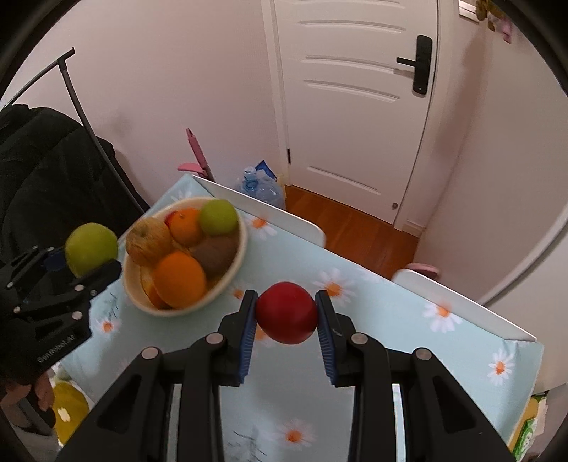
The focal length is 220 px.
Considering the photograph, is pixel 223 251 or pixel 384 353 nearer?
pixel 384 353

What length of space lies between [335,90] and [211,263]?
3.314ft

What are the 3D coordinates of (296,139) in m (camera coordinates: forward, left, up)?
(1.204, -0.073, 0.614)

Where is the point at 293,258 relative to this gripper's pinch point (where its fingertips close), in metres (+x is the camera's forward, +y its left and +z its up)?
(0.156, -0.010, 0.015)

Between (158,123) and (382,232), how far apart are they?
4.212 ft

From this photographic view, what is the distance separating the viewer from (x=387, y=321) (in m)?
0.22

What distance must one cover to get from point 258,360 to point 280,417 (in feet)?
0.23

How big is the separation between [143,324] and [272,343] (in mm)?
183

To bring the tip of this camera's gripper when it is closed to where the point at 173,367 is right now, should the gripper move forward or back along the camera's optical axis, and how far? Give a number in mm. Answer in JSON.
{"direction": "back", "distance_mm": 68}

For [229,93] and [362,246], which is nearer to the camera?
[229,93]

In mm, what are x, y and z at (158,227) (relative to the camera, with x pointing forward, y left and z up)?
(262, 172, 19)

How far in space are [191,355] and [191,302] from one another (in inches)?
6.51

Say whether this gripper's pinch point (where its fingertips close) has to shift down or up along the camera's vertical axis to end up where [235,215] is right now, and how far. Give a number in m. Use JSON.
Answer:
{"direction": "up", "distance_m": 0.071}

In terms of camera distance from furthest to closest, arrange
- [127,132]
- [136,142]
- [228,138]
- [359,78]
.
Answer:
1. [228,138]
2. [359,78]
3. [136,142]
4. [127,132]

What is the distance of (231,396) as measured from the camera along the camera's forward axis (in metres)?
0.18

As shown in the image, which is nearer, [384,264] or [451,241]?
[451,241]

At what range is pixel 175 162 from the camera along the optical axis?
0.77 metres

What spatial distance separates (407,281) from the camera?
230 mm

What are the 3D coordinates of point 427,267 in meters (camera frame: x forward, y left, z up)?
(0.519, -0.403, -0.072)

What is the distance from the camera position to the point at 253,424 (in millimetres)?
165

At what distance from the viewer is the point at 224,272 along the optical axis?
0.855 feet

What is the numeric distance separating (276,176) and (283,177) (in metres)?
0.08

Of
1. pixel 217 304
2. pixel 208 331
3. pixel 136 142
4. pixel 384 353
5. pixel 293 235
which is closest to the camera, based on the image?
pixel 384 353

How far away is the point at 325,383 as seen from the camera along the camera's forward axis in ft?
0.62

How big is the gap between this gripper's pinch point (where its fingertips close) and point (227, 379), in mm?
70

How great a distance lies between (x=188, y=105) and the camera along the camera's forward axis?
674 millimetres

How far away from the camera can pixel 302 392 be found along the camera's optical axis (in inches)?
7.30
